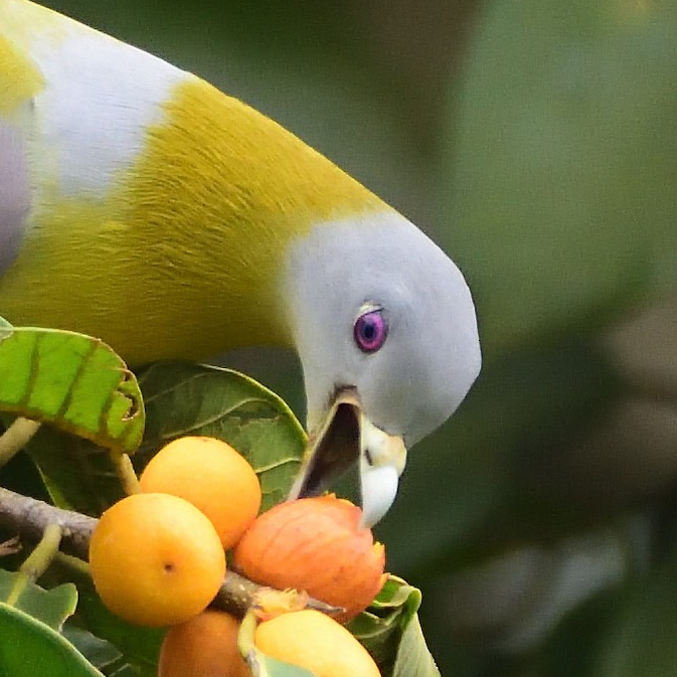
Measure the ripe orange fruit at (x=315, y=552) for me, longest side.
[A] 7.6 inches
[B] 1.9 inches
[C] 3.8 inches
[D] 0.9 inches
D
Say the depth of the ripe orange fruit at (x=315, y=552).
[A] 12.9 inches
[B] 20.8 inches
A
